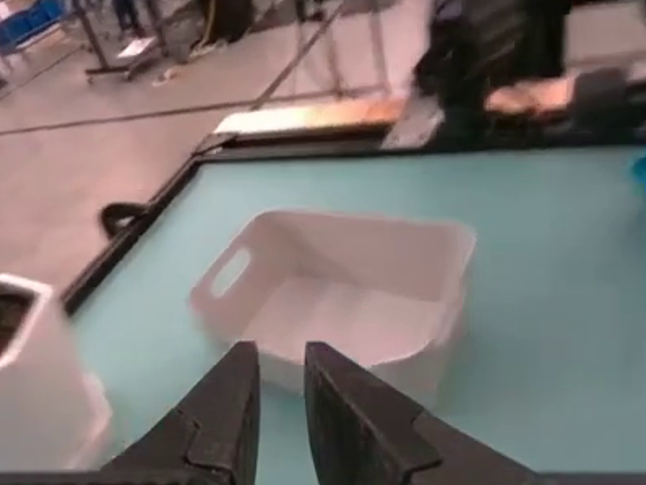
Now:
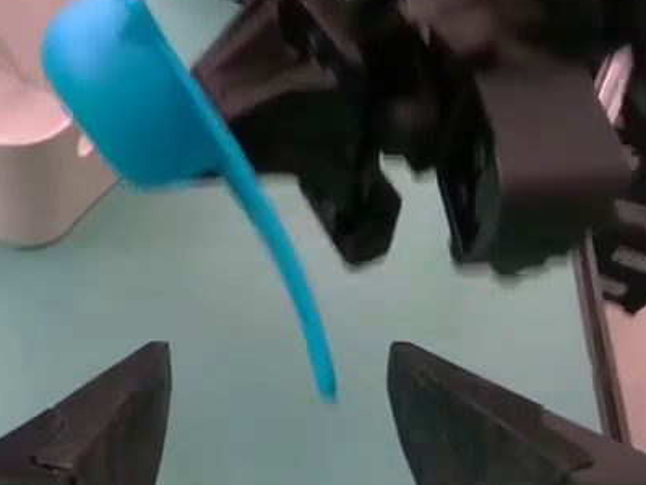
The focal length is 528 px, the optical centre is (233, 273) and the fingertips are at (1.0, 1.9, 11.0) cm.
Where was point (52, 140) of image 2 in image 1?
[418, 353]
